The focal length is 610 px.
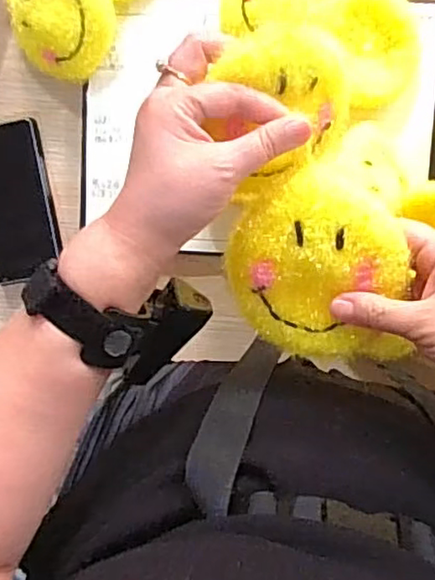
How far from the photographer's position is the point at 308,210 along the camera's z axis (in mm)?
344

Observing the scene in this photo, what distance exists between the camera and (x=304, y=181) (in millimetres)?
342

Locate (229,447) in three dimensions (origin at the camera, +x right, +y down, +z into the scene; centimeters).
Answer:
(0.8, 9.2, 36.1)

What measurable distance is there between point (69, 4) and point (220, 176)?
13.44 inches

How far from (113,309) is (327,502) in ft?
0.525

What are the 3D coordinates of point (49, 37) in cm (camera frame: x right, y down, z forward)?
(-15.7, -23.9, 57.7)

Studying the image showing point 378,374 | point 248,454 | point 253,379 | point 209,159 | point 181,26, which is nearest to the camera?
point 209,159

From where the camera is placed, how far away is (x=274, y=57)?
333mm

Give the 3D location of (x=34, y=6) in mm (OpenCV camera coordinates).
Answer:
(-171, -268, 575)

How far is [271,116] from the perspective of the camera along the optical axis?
33.8cm

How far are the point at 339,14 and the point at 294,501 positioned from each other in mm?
425

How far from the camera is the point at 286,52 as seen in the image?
33.4 centimetres

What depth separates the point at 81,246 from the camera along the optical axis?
33.9 centimetres

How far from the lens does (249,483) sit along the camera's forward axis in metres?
0.346

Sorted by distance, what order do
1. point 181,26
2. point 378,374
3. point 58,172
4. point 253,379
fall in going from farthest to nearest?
1. point 58,172
2. point 181,26
3. point 378,374
4. point 253,379

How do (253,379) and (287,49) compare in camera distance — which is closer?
(287,49)

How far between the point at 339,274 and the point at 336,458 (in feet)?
0.363

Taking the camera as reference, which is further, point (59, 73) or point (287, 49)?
point (59, 73)

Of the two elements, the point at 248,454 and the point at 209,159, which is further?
the point at 248,454

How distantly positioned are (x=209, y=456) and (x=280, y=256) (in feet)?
0.402

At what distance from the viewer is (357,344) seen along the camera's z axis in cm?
37.3

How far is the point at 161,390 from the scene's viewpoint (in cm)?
52.5

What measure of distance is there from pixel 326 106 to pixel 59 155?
362 millimetres
